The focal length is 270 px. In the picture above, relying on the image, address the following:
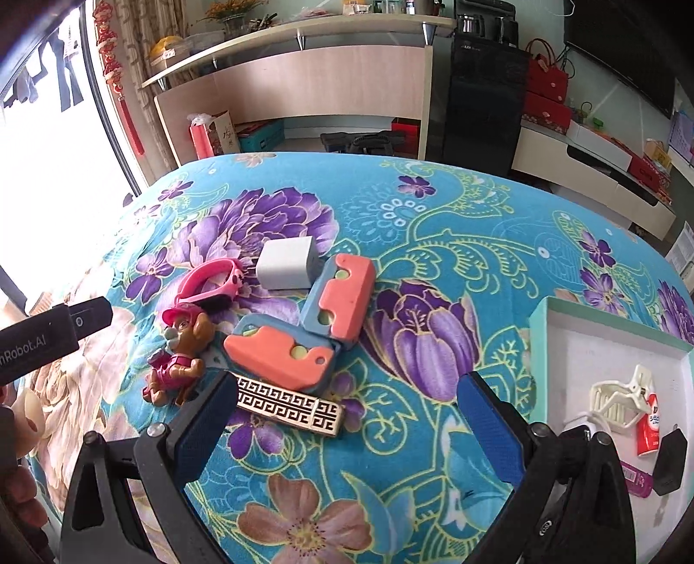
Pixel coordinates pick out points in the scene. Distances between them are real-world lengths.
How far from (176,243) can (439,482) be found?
1.092 ft

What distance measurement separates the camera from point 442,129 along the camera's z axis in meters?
1.043

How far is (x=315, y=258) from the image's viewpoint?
217mm

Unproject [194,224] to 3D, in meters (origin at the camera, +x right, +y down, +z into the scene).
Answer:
(-0.184, -0.090, 0.277)

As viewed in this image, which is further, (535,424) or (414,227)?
(414,227)

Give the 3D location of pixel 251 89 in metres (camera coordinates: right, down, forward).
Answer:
(-0.537, -1.185, 1.092)

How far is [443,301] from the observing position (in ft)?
0.636

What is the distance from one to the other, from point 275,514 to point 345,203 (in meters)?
0.278

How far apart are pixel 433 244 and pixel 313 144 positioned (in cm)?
148.5

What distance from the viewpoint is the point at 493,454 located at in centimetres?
7.0

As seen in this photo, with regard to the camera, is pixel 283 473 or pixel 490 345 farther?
pixel 490 345

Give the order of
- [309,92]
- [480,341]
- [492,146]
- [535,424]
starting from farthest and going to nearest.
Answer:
[309,92]
[492,146]
[480,341]
[535,424]

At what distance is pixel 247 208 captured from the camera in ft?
0.934

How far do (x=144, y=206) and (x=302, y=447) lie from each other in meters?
0.435

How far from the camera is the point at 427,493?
4.53 inches

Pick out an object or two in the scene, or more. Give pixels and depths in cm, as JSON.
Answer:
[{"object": "long wooden counter", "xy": [329, 82], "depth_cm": 101.3}, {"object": "floral blanket", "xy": [433, 226], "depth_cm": 24.0}]

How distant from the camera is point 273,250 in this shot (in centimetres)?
20.9

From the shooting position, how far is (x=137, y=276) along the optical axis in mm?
230
